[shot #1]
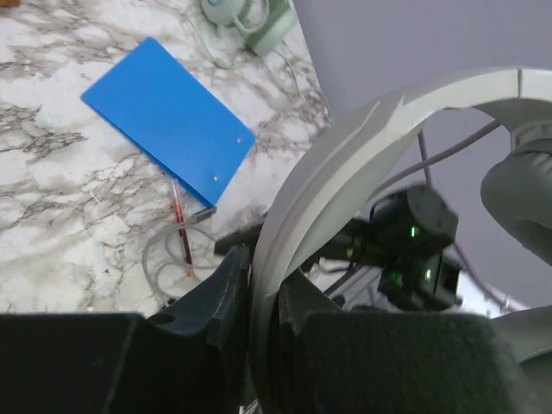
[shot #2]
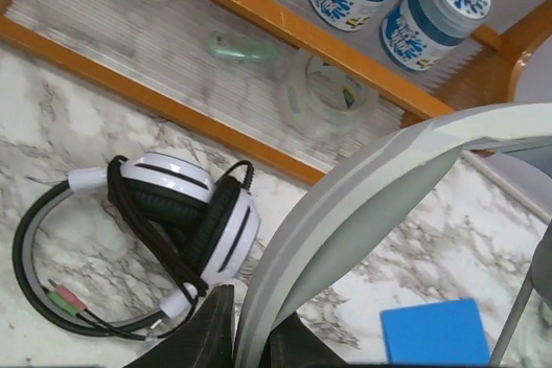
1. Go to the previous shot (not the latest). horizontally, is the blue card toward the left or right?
left
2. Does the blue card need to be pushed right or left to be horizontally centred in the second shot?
left
